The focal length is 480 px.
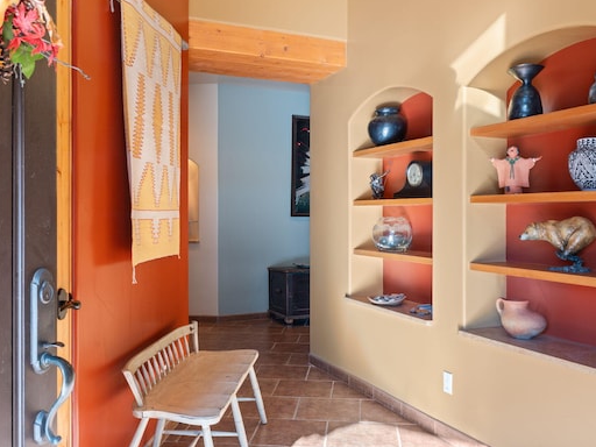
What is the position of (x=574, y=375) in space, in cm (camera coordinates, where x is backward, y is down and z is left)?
(-208, 67, -121)

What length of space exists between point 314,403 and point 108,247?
1937 millimetres

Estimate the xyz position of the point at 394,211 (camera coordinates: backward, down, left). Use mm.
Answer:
(-3705, -95, -749)

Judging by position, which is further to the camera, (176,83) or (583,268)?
(176,83)

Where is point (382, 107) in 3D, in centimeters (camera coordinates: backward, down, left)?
(-349, -85, -62)

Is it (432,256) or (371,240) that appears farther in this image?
(371,240)

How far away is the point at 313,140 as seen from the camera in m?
4.19

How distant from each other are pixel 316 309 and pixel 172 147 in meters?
2.09

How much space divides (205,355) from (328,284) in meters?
1.46

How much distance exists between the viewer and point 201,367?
8.57ft

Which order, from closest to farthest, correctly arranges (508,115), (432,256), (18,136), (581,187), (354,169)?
1. (18,136)
2. (581,187)
3. (508,115)
4. (432,256)
5. (354,169)

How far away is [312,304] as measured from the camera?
4.22 m

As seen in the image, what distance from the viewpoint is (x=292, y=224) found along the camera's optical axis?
626cm

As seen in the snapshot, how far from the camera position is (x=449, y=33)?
2.74 metres

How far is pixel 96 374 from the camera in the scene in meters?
2.03

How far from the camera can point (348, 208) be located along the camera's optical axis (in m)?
3.72

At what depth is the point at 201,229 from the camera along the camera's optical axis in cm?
584

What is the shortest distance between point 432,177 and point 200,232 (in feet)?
11.4

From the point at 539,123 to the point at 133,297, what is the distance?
2.16 meters

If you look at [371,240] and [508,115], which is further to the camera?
[371,240]

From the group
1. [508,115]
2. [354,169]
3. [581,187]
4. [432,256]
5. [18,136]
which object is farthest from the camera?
[354,169]

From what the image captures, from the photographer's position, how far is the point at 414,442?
2.76m

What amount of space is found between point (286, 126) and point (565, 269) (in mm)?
4445
